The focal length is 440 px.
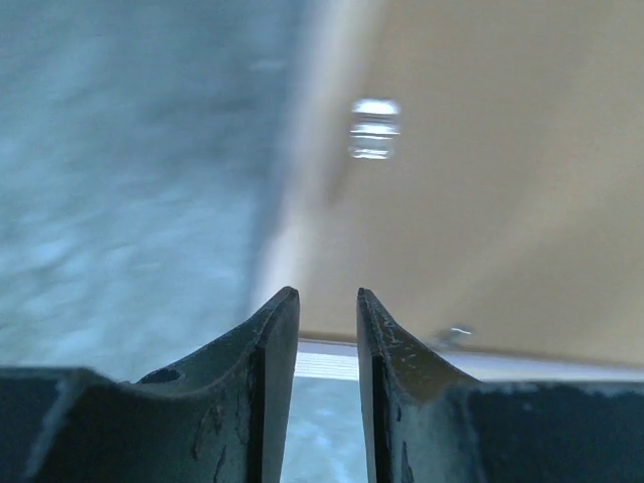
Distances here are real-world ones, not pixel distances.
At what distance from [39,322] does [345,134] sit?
15.8 cm

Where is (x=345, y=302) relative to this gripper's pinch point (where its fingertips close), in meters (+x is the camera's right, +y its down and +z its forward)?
(0.010, 0.011, 0.064)

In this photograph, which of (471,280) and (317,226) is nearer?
(317,226)

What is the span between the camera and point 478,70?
6.68 inches

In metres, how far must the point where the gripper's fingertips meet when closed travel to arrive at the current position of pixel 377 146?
0.068

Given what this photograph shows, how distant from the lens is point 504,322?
0.233 m

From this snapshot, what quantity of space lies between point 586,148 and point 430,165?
0.074 metres

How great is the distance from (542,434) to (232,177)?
6.36 inches

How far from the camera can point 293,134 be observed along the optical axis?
17.3 centimetres

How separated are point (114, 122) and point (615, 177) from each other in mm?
220

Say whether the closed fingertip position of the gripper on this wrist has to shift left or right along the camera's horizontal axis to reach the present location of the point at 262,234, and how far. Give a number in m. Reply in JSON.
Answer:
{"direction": "left", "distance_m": 0.027}

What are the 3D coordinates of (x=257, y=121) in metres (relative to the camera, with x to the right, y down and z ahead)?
(-0.025, -0.046, 0.169)

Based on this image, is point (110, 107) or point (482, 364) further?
point (482, 364)

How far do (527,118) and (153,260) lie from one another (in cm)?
17.2

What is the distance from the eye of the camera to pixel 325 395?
0.790 feet

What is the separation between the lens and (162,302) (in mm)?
200

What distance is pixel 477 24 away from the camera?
16.2 centimetres

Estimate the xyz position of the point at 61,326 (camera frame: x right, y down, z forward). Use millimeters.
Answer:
(-117, 38, 200)

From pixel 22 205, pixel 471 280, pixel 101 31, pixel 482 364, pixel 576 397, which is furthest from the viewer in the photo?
pixel 482 364

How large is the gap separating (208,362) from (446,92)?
0.462 feet

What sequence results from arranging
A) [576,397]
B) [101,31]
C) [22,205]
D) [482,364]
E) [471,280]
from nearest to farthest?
[576,397] < [101,31] < [22,205] < [471,280] < [482,364]

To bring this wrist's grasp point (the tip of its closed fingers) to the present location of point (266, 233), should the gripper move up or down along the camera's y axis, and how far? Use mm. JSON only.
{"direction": "up", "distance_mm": 22}

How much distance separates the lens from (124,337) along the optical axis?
20.6cm

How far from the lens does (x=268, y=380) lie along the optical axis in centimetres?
9.1

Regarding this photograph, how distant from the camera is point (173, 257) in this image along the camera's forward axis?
191 mm

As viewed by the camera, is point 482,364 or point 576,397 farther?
point 482,364

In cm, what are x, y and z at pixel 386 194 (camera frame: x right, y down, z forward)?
(2.9, -2.0, 18.9)
